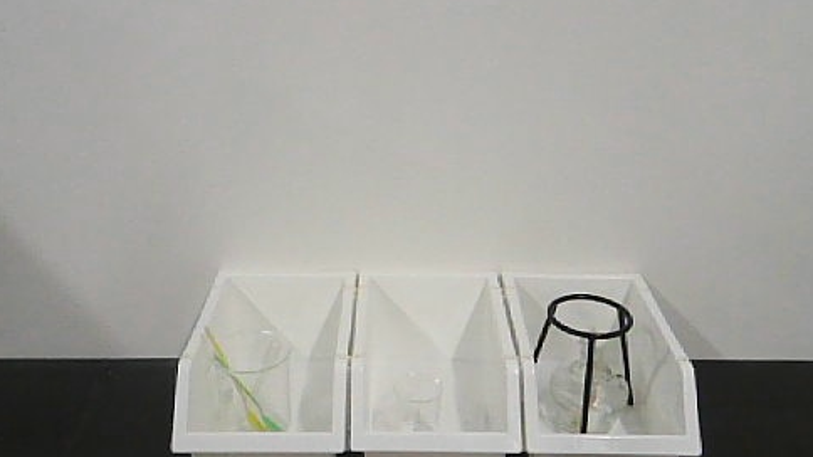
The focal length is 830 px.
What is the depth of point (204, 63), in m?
0.827
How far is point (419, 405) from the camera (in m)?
0.872
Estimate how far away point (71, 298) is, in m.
0.941
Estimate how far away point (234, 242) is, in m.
0.906
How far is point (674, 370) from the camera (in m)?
0.772
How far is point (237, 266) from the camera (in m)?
0.917
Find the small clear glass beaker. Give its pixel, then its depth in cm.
(415, 393), 88.5 cm
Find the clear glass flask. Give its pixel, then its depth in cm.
(565, 365), 94.7 cm
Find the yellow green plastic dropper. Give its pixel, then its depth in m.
(257, 414), 0.840 m
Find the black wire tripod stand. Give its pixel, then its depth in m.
(588, 316), 0.920 m
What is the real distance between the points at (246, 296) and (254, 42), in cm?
27.6
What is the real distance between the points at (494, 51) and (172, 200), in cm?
37.2
